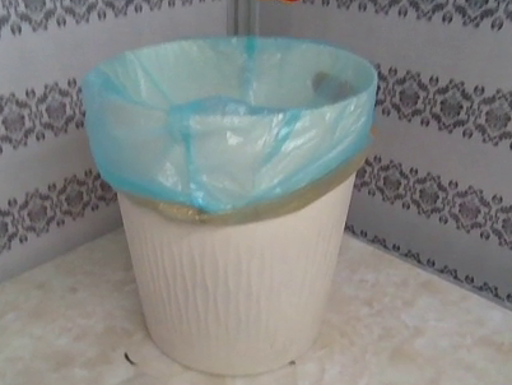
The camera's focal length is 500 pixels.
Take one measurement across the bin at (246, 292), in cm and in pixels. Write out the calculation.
Real span ≈ 37.4 cm
Edges: (230, 38), (230, 374)
Apparent span = 374 - 38 = 336 px
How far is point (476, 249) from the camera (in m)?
0.70
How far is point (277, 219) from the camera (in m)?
0.41
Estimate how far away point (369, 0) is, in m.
0.67
